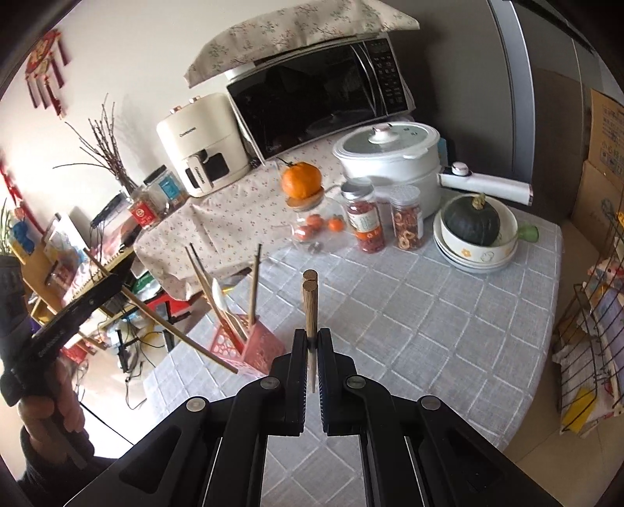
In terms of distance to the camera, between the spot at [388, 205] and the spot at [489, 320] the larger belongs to the spot at [388, 205].
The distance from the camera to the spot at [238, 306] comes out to 51.2 cm.
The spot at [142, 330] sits 101.7 cm from the camera.
